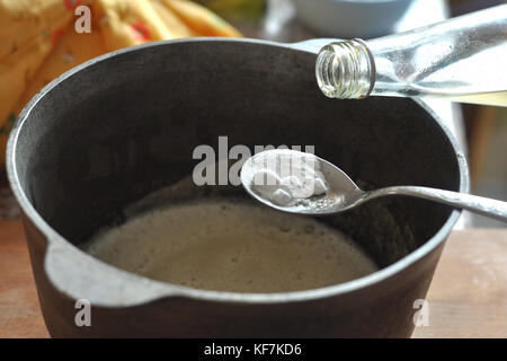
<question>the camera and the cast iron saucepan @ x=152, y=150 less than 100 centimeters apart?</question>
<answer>Yes</answer>
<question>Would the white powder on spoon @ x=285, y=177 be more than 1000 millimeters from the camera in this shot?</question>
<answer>No</answer>
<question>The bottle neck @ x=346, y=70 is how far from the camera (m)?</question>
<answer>The depth of the bottle neck @ x=346, y=70 is 0.535 meters.</answer>
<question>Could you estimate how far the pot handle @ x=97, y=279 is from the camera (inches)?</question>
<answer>The camera sees the pot handle @ x=97, y=279 at a depth of 17.1 inches.</answer>
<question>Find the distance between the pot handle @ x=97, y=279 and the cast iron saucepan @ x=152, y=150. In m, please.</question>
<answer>The actual distance between the pot handle @ x=97, y=279 and the cast iron saucepan @ x=152, y=150 is close to 0.189 meters.</answer>
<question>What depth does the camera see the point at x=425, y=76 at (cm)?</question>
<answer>The point at x=425, y=76 has a depth from the camera of 54.9 centimeters.</answer>
